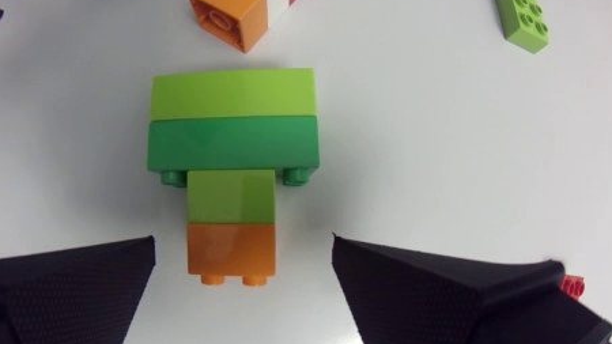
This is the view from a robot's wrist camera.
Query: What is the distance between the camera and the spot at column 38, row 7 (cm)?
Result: around 13cm
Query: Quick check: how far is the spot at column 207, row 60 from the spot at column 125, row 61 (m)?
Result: around 0.05m
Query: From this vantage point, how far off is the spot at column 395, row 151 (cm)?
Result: around 15cm
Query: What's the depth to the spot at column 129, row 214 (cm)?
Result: around 13cm
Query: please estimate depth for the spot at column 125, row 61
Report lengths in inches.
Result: around 5in
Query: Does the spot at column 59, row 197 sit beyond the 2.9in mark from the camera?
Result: yes
